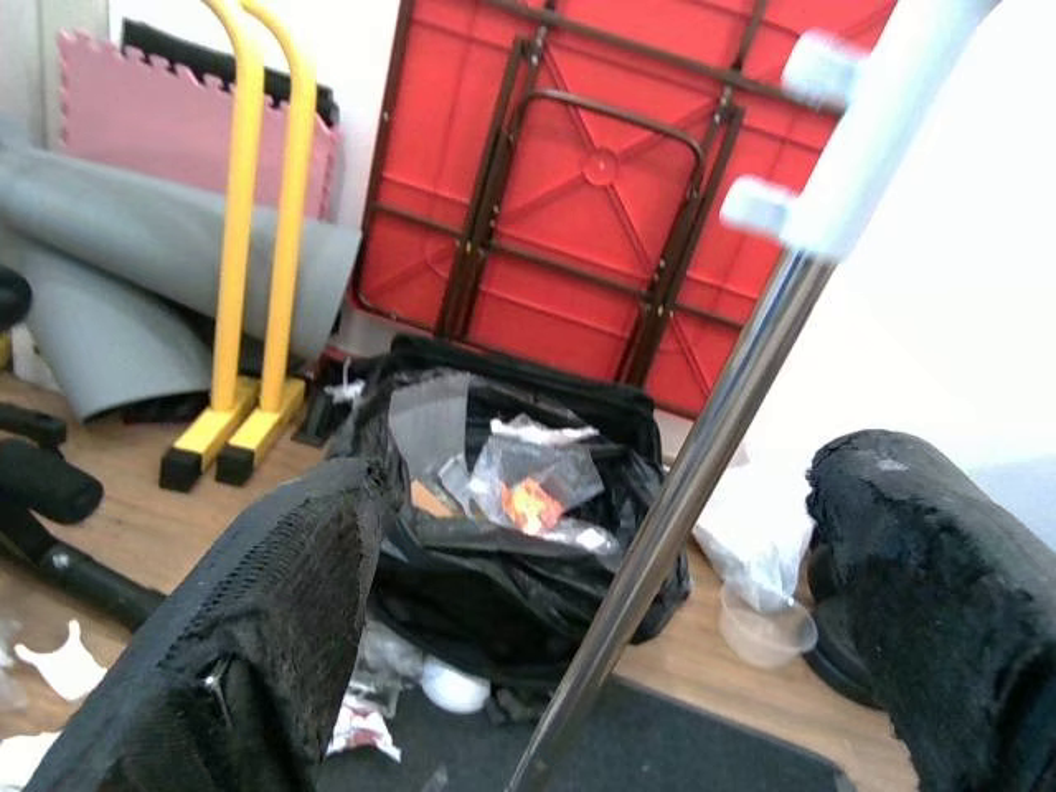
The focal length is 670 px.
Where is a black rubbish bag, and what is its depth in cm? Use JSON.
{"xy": [497, 601], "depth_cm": 79.5}
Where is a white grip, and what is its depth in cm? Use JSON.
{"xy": [885, 127], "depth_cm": 20.9}
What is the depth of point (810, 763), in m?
0.93
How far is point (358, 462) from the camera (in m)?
0.09
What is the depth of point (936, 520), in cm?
7.2
